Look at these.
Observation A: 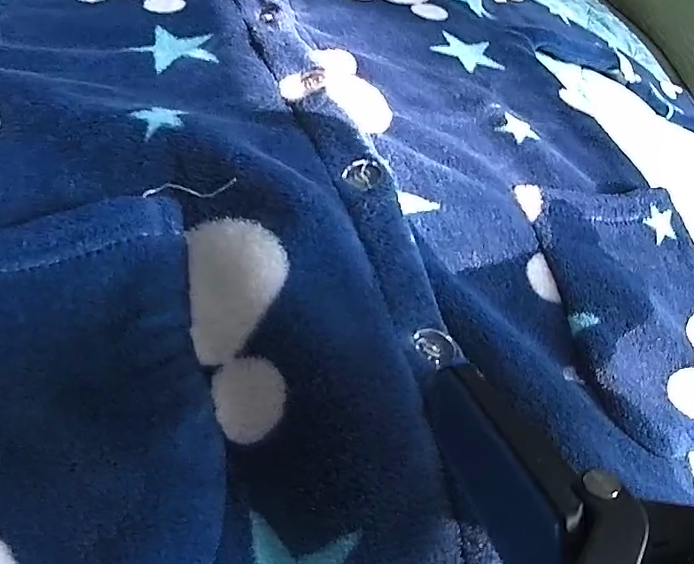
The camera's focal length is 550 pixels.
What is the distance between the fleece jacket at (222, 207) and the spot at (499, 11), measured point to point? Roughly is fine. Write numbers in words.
Thirty-eight centimetres
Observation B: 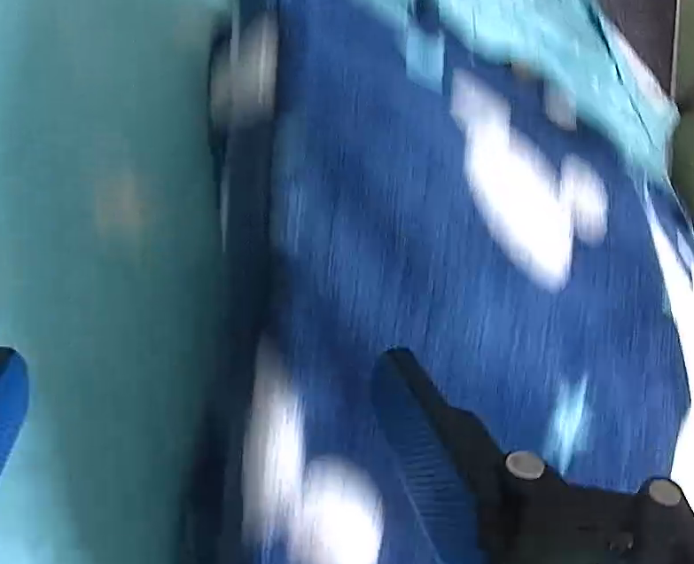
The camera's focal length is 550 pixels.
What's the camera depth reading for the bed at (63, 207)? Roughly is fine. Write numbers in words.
Sixteen centimetres
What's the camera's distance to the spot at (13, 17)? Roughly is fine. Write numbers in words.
Nineteen centimetres
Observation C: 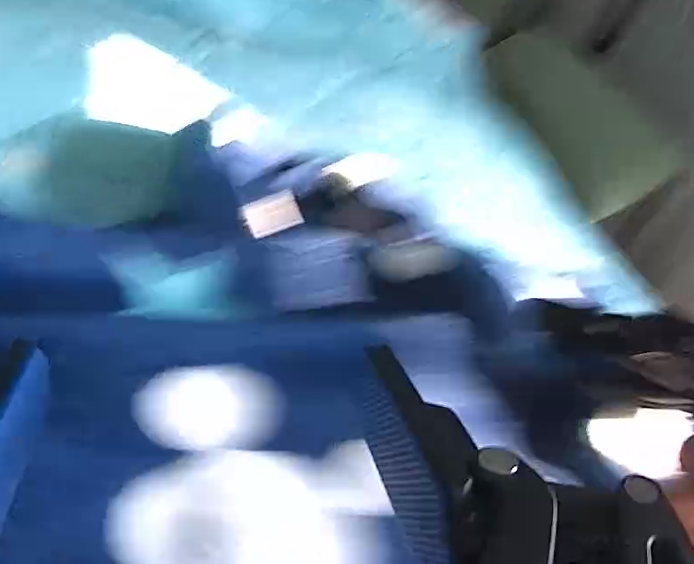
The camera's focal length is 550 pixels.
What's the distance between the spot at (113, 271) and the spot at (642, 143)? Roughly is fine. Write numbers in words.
One hundred fifteen centimetres
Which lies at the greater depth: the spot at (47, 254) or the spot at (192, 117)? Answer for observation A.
The spot at (192, 117)
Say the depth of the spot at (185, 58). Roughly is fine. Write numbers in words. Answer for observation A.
Twenty-seven centimetres
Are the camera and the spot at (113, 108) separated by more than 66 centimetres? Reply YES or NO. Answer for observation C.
NO
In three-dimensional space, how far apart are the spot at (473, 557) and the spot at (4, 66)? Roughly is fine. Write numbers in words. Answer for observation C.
Thirty-four centimetres
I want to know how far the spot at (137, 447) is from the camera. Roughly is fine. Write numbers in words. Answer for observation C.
Twelve centimetres
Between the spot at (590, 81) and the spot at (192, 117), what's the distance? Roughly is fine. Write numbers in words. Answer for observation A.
Thirty-seven centimetres
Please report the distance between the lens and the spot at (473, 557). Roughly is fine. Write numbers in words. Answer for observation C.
Seven centimetres
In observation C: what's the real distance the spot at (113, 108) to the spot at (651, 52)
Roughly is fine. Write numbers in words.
One hundred thirty-two centimetres
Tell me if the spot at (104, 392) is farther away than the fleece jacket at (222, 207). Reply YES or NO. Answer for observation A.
NO
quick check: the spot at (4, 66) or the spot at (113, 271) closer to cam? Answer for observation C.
The spot at (113, 271)
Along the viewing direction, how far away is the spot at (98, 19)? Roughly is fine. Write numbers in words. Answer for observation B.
Twenty centimetres
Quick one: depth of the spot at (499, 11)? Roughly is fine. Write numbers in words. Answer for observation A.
Forty-five centimetres
